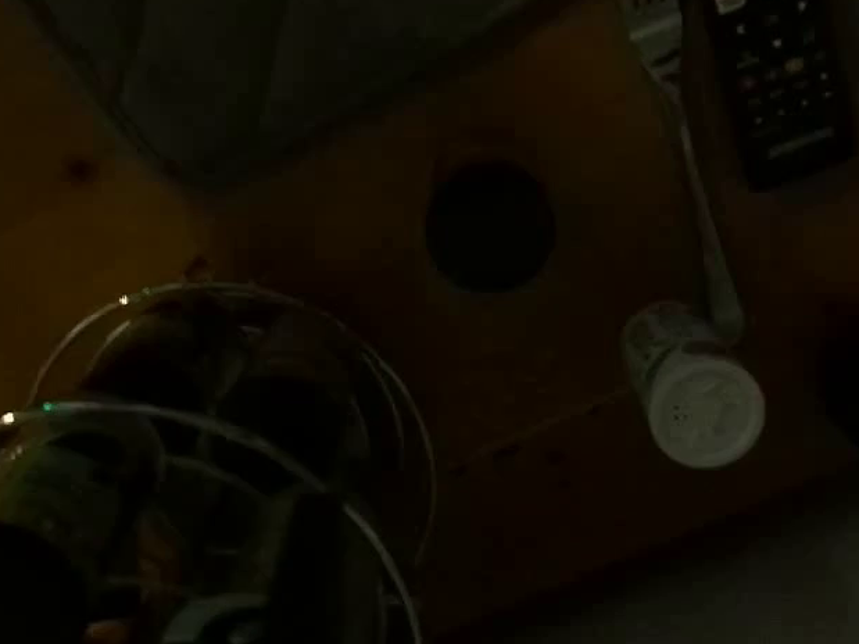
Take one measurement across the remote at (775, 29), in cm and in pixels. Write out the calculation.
True size ≈ 4.4 cm
Opposite edges: (711, 44), (831, 17)
Apparent size = √((831 - 711)² + (44 - 17)²) = 123 px
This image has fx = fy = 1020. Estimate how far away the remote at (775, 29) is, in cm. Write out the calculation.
Depth = focal length × true size / apparent size = 1020 × 4.4 / 123 = 36.5 cm
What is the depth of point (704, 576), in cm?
49.1
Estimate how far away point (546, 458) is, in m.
0.481
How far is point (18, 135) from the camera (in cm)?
42.7
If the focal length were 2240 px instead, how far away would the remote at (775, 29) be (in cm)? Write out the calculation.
Depth = focal length × true size / apparent size = 2240 × 4.4 / 123 = 80.1 cm
